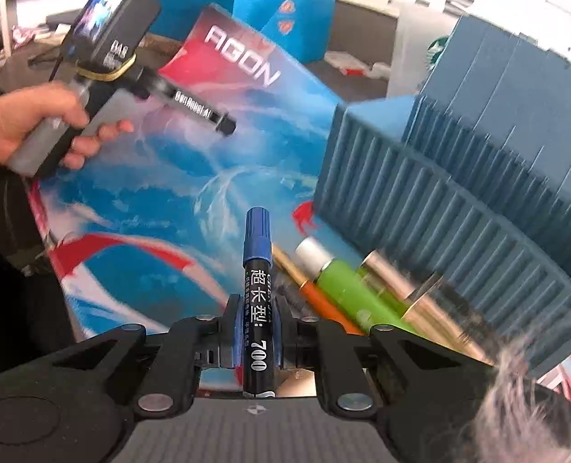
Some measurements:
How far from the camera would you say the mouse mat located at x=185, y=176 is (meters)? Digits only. 0.288
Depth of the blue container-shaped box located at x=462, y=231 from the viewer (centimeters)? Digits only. 17.6
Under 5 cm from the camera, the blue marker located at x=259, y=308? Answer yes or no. No.
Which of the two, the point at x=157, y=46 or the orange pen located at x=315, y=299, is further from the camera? point at x=157, y=46
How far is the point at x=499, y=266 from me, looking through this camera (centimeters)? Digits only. 16.2
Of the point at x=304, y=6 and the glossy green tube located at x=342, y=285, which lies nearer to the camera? glossy green tube located at x=342, y=285
